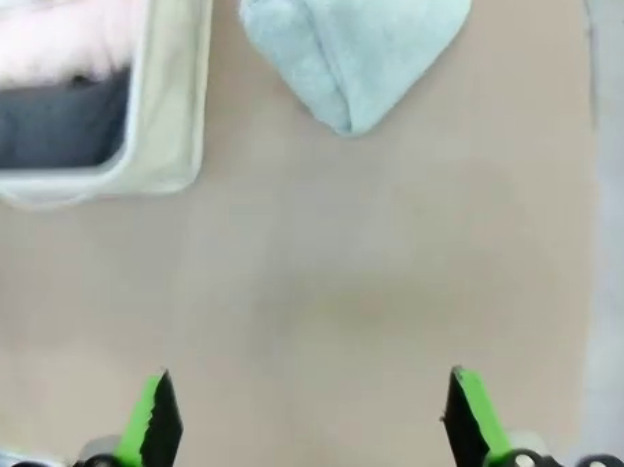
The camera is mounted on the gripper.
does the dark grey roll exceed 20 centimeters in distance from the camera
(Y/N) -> Y.
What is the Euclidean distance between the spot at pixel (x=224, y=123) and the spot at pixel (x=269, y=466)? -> ~31.6 centimeters.
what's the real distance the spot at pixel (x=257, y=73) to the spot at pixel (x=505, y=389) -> ~36.2 centimeters.
